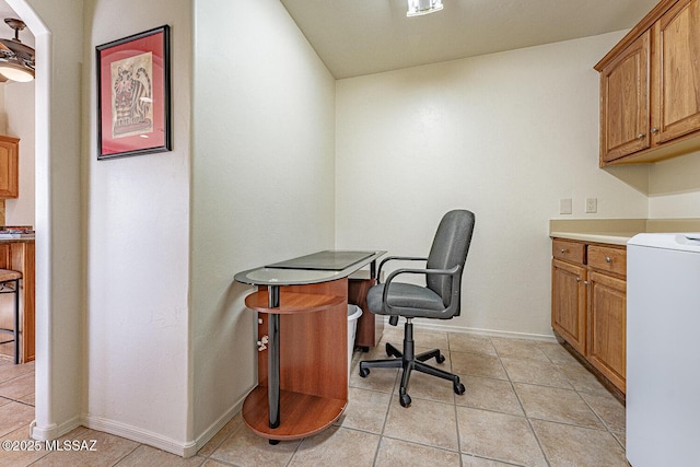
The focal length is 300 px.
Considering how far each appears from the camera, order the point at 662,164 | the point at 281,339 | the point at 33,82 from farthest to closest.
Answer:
the point at 33,82 > the point at 662,164 > the point at 281,339

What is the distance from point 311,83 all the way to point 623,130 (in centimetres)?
235

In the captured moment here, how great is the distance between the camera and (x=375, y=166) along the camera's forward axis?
2.97 m

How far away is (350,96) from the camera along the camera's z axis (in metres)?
3.05

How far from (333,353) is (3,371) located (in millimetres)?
2308

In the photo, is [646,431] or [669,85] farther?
[669,85]

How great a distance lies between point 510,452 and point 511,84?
2.66m

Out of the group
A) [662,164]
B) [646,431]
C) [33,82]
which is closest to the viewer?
[646,431]

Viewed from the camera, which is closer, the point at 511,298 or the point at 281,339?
the point at 281,339

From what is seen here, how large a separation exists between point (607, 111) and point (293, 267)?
2616mm

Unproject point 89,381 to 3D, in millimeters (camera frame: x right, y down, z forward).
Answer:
(-1293, 732, 1483)

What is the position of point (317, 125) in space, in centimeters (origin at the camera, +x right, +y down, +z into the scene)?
(-29, -96, 266)

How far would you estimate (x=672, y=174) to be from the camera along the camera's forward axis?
83.2 inches

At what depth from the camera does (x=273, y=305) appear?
1296 millimetres

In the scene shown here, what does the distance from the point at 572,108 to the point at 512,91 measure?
486 millimetres

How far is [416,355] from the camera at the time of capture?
7.06ft

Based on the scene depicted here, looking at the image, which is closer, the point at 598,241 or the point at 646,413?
the point at 646,413

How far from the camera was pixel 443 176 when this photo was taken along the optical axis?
2766mm

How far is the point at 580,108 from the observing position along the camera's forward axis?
243 centimetres

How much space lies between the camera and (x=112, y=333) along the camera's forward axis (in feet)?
4.74

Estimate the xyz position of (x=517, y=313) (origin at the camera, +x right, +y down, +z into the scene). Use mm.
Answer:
(1463, 696, 2607)

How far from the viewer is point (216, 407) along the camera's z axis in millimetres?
1439

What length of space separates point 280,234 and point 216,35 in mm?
1138
